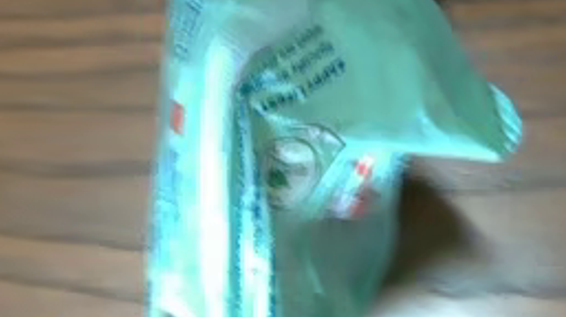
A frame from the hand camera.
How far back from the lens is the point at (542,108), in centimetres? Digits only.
14.5
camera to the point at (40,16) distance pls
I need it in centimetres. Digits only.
16.7
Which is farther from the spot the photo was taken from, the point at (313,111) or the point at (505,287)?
point at (505,287)
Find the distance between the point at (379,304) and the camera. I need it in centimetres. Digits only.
16.9
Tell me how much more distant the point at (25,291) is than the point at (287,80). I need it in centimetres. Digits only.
8.1
